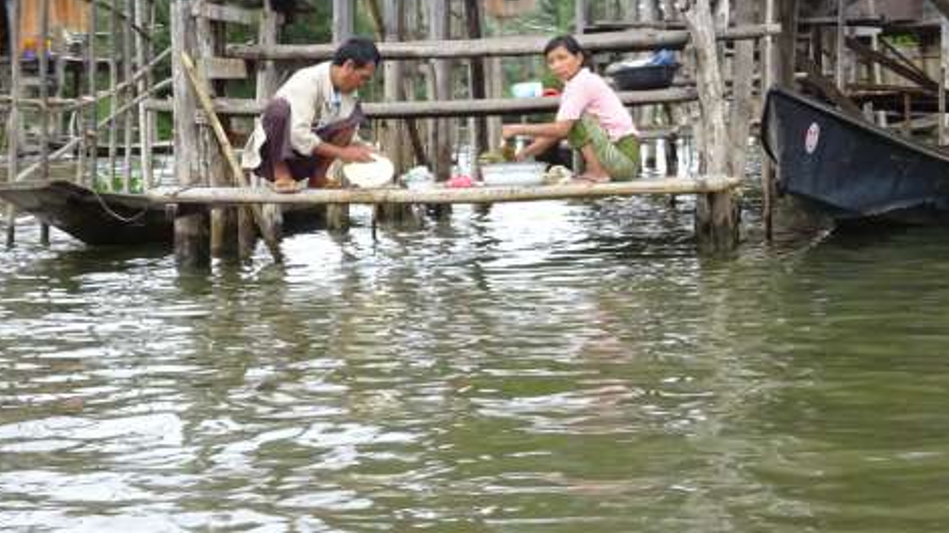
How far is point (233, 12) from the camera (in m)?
9.805
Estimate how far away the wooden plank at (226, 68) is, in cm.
972.7
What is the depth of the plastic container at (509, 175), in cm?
922.3
